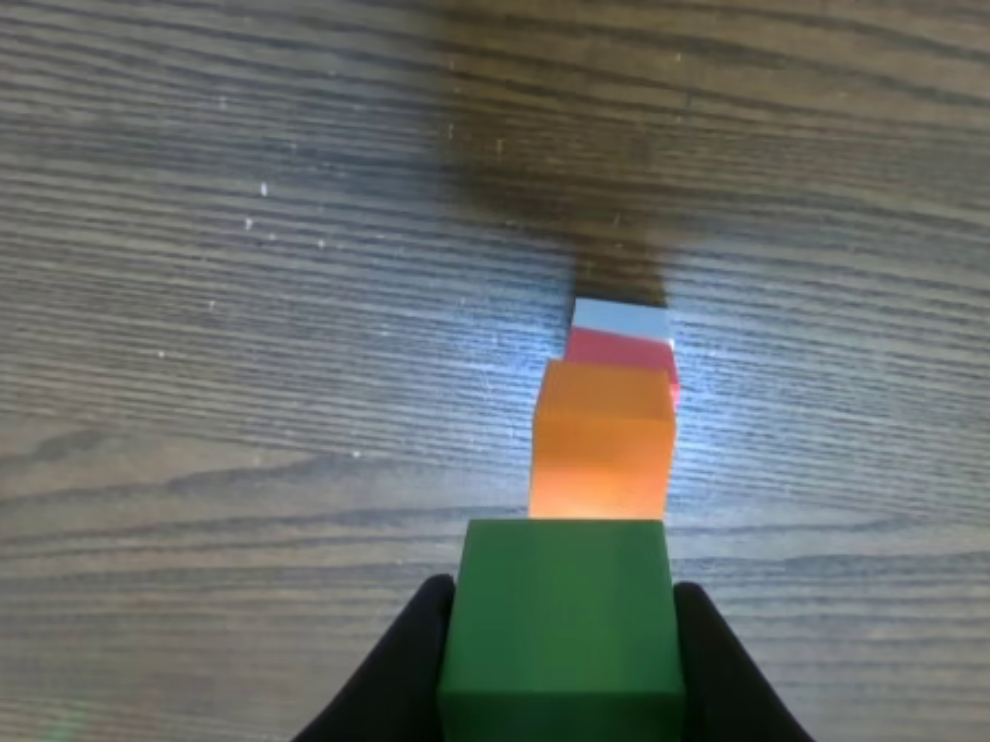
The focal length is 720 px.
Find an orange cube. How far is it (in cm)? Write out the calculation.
Pixel: (602, 422)
Opposite edges: (532, 439), (672, 444)
Size in the image = sqrt((672 - 532)^2 + (444 - 439)^2) = 140 px
True size ≈ 2.6 cm
Distance = focal length * true size / size in the image = 720 * 2.6 / 140 = 13.4 cm
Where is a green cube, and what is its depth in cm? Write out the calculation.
Pixel: (563, 664)
Opposite edges: (445, 652), (677, 652)
Size in the image = 677 - 445 = 232 px
True size ≈ 2.7 cm
Distance = focal length * true size / size in the image = 720 * 2.7 / 232 = 8.4 cm
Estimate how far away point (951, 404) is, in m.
0.21
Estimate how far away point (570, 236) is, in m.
0.19
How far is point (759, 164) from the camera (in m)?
0.18
